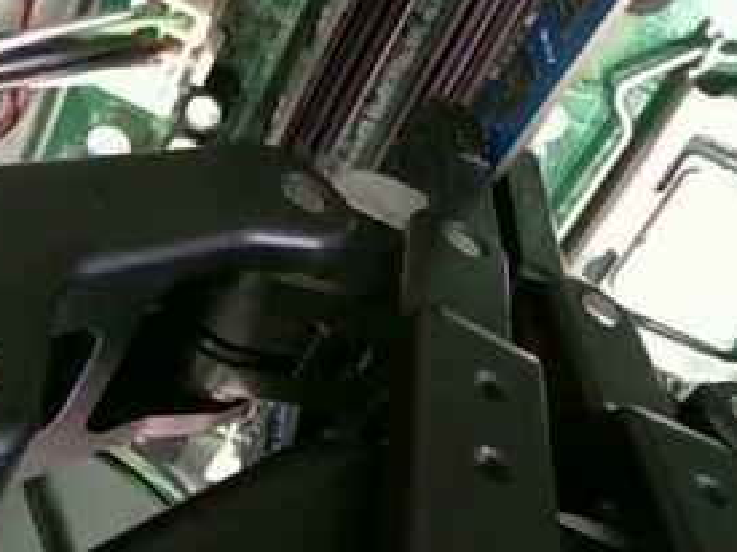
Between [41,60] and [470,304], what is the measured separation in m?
0.070

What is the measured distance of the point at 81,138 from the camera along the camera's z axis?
0.187 metres

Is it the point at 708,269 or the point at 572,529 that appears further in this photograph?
the point at 708,269

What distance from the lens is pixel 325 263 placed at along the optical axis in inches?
4.55

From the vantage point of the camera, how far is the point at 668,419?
11.4cm

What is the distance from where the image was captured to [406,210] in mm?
137

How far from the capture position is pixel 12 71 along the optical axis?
141 millimetres

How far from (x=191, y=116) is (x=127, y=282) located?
8.9cm

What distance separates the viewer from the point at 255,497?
0.082 metres

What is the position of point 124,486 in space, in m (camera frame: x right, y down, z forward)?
(-0.057, 0.049, 0.250)

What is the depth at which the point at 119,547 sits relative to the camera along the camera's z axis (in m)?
0.073

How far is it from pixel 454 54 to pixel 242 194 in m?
0.077

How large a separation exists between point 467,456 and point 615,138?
115mm

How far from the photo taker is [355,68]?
0.179m

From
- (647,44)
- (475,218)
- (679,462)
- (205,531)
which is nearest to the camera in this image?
(205,531)

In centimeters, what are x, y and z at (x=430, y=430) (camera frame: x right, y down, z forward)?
(0.5, 1.2, 8.6)

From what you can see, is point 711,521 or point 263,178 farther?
point 263,178

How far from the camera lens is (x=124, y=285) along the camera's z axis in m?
0.096

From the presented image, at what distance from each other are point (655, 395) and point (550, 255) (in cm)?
2.9

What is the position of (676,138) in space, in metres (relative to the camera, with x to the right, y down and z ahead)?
(0.054, -0.024, 0.183)

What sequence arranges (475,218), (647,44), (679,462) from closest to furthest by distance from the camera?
(679,462)
(475,218)
(647,44)
